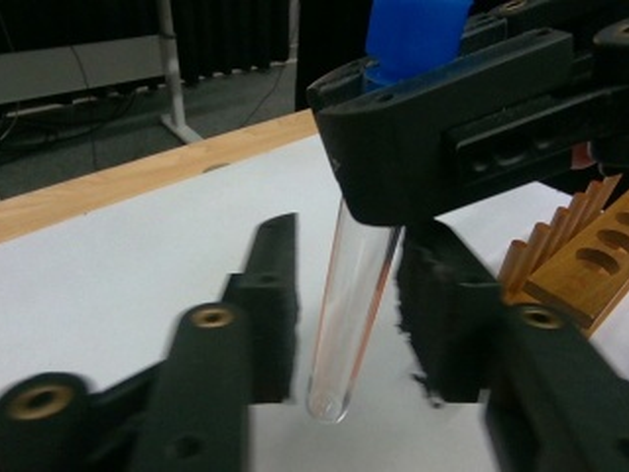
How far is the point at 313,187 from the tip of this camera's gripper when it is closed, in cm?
32.1

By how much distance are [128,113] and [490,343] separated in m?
2.168

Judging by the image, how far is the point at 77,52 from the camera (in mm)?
1449

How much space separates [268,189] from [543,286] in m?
0.271

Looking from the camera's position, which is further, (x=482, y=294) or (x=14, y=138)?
(x=14, y=138)

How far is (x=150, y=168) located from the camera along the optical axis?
1.555 feet

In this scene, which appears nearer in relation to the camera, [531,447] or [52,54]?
[531,447]

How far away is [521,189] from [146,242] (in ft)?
1.241

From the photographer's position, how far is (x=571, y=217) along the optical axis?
11.90 inches

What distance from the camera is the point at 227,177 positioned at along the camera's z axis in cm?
43.3

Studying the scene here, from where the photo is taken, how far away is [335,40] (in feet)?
4.163

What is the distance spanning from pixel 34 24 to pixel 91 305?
1.764 m

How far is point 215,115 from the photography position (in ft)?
6.605

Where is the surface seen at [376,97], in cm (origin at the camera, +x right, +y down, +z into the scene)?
(0.9, -2.1, 6.5)

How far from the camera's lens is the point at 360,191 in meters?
0.067

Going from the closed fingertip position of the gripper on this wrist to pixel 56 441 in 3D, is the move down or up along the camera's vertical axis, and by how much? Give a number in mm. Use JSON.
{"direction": "down", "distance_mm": 17}

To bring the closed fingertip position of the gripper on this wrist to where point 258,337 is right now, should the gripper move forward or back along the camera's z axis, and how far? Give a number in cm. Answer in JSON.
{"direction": "back", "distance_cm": 3.2}

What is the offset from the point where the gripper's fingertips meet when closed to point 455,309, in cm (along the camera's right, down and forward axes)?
(1.5, 0.5, -4.3)

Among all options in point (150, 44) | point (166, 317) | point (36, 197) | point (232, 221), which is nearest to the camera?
point (166, 317)

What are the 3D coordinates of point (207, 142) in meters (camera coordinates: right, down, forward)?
(-0.134, -0.117, 0.532)

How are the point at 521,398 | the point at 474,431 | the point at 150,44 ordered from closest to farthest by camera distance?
the point at 521,398 → the point at 474,431 → the point at 150,44

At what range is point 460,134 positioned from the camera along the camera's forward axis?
0.199 feet

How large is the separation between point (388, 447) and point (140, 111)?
2069 millimetres

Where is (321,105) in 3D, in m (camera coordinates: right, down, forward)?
(0.001, -0.023, 0.076)

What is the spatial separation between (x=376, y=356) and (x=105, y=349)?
172 millimetres

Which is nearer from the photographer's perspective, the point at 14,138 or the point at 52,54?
the point at 52,54

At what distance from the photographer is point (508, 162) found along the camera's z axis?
62mm
